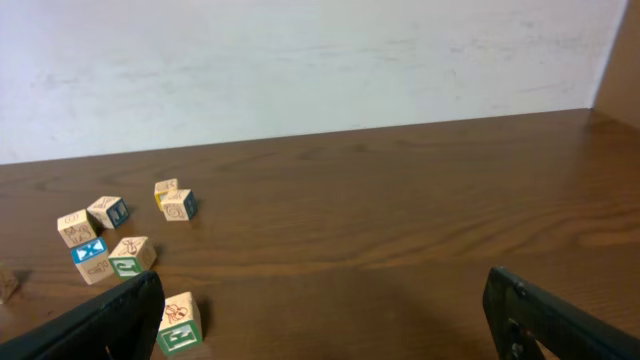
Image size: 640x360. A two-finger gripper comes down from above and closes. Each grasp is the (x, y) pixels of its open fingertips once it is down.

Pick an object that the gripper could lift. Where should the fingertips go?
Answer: [[154, 210], [200, 206]]

